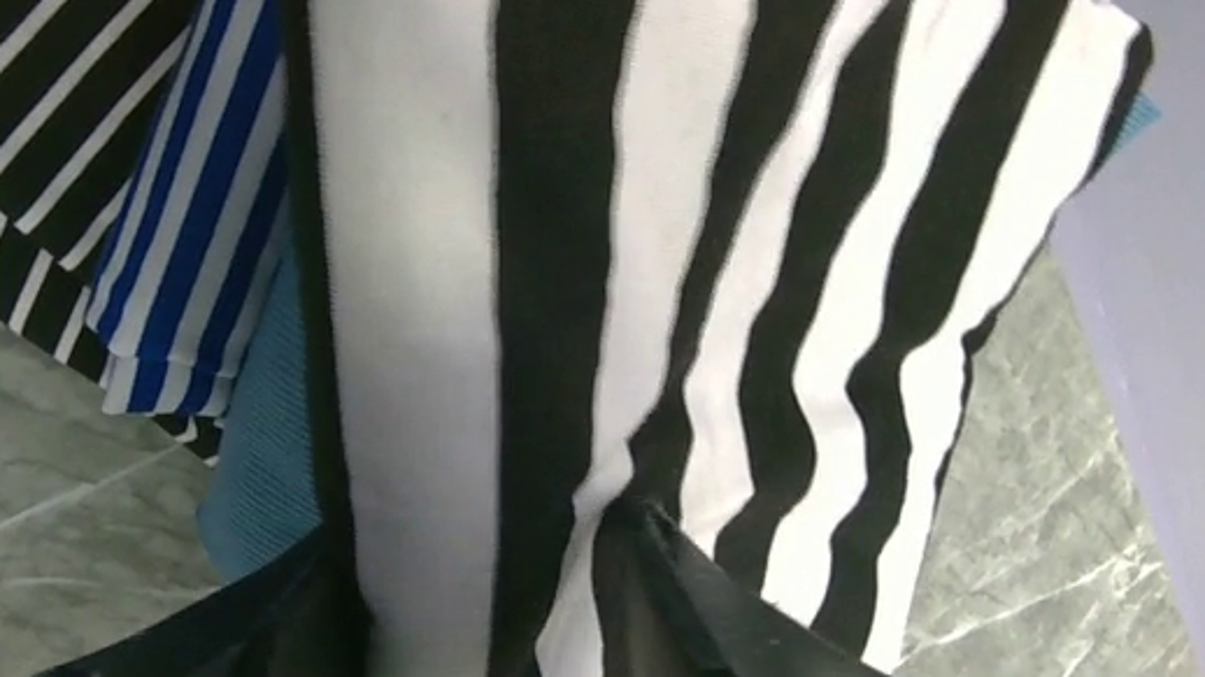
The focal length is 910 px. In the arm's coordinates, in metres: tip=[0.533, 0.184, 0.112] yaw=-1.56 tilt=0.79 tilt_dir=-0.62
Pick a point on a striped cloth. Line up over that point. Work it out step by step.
Striped cloth: pixel (745, 89)
Going straight down, the gripper lands at: (507, 518)
Gap right in the picture ≈ 0.028 m
Gap up in the picture ≈ 0.067 m
Picture right, in the arm's axes = (cos(yaw), sin(yaw)) = (cos(-1.56), sin(-1.56)) = (0.011, -1.000)
Picture up, in the arm's axes = (-sin(yaw), cos(yaw)) = (1.000, 0.011)
Move = gap right * picture right + gap up * picture up = 0.028 * (0.011, -1.000) + 0.067 * (1.000, 0.011) = (0.067, -0.027) m
New position = tip + move = (0.533, 0.184) + (0.067, -0.027) = (0.600, 0.157) m
Length of the move = sqrt(0.067^2 + (-0.027)^2) = 0.072 m
Lined up before moving (within 0.02 m)? 0.072 >= 0.02, so no
